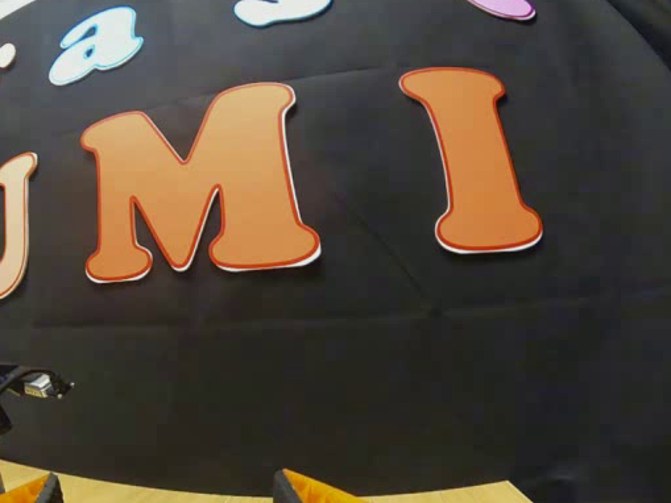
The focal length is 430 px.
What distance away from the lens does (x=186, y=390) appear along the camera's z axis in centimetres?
53.0

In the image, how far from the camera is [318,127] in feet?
1.833

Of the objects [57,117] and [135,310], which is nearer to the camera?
[135,310]

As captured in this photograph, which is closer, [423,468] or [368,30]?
[423,468]

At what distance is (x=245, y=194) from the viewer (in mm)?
545

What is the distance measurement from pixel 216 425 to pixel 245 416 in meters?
0.047

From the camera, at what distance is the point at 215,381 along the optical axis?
52.9cm

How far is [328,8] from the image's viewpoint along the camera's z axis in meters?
0.600

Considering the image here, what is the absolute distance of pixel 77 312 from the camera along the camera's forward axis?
0.556 metres

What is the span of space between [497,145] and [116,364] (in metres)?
0.652

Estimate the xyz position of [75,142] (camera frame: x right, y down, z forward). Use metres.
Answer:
(-0.412, -0.224, 0.596)

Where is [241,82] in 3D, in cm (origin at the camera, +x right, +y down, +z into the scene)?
(-11.6, -28.8, 58.3)

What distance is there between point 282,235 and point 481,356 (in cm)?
31.0

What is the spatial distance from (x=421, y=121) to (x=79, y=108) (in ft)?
1.832

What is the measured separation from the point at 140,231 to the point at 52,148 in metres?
0.276

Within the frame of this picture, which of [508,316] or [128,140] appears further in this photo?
[128,140]

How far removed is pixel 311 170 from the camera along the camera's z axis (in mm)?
547

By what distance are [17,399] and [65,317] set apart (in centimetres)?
22.0

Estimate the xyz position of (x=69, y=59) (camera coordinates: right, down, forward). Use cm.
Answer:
(-46.7, -45.7, 64.2)

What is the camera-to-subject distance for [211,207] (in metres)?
0.547

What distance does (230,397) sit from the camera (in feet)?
1.724
